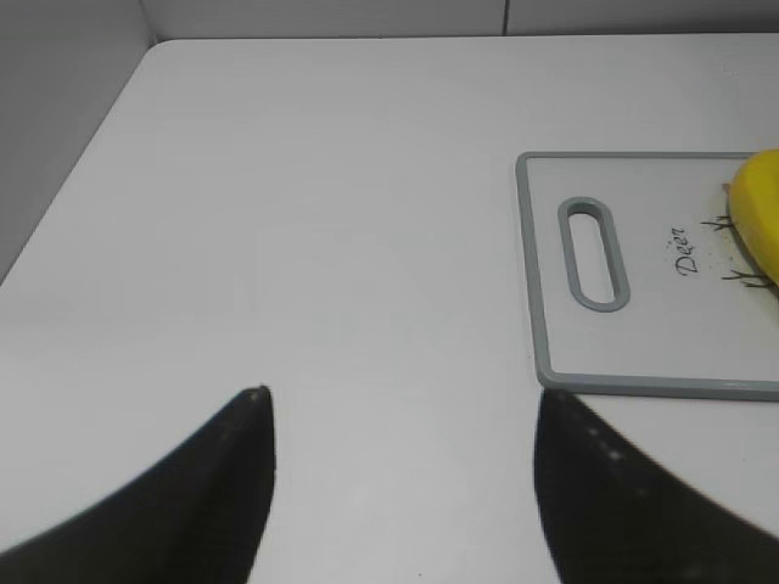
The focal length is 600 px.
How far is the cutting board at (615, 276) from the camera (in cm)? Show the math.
True size ~ 15.6 cm
Edge pixels: (527, 276), (762, 276)
Size in the image = 762 - 527 = 235 px
Depth = focal length * true size / size in the image = 600 * 15.6 / 235 = 39.8 cm
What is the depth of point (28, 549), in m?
0.067
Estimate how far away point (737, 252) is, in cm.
42.5
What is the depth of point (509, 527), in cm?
31.8
